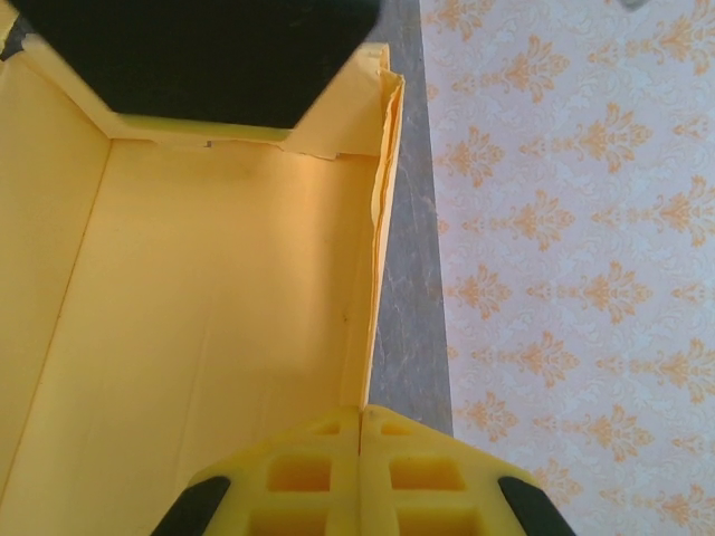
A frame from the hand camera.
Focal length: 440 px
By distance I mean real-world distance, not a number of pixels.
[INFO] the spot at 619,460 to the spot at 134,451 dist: 469 millimeters
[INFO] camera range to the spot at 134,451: 126 millimeters
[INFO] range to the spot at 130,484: 125 millimeters
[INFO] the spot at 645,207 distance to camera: 385 millimeters
